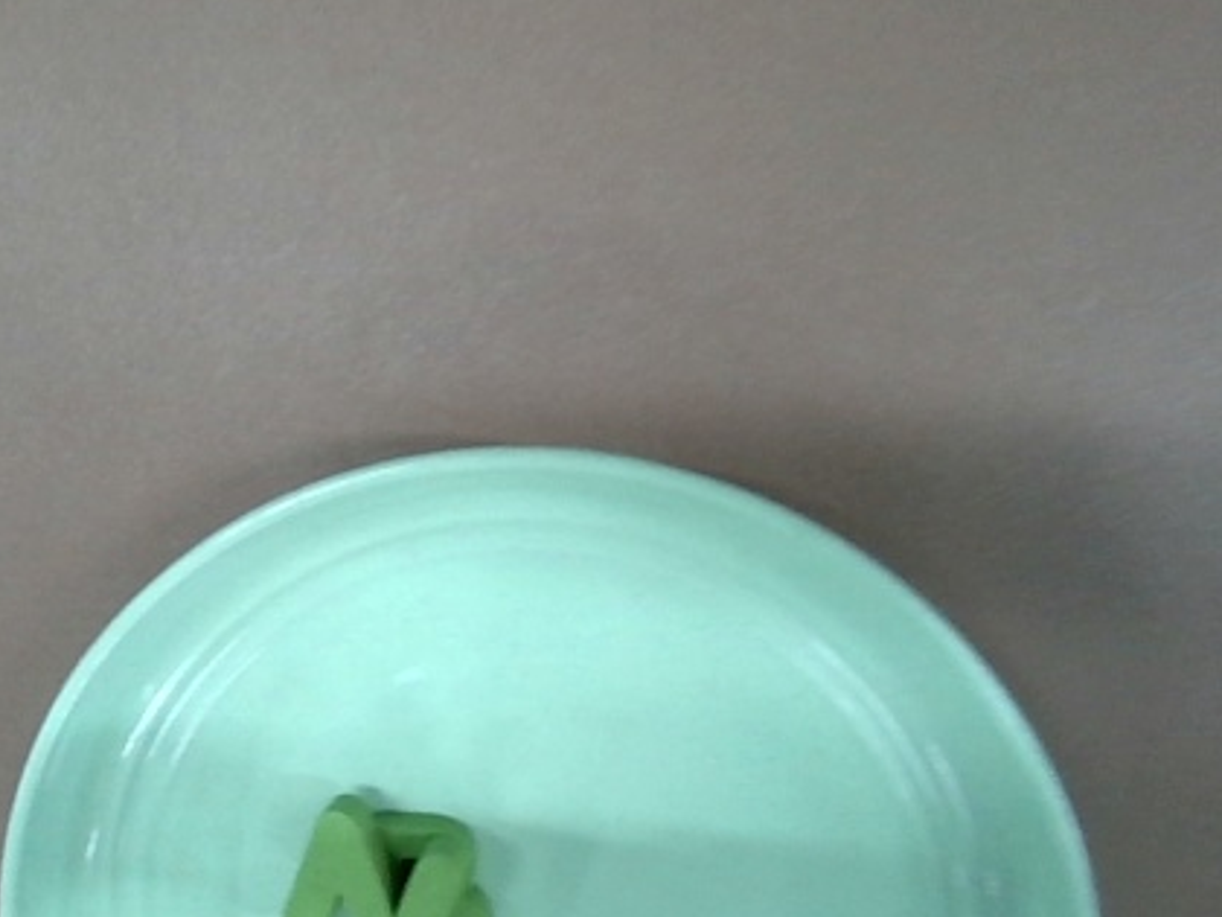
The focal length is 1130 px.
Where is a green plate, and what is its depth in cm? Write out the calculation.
Location: (781, 845)
Edge pixels: (39, 740), (1093, 890)
Size in the image = √((1093 − 39)² + (890 − 740)²) = 1065 px
Physical size ≈ 18.4 cm
Depth = focal length × physical size ÷ size in the image = 1130 × 18.4 ÷ 1065 = 19.5 cm
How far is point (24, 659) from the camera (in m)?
0.233
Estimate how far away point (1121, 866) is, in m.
0.212
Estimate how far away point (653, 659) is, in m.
0.212
